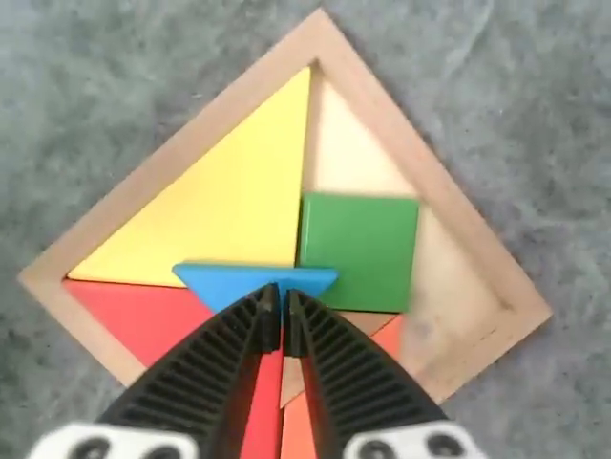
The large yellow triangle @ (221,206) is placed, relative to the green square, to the left in this shot.
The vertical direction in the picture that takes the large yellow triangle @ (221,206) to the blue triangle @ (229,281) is down.
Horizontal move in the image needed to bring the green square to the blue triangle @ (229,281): left.
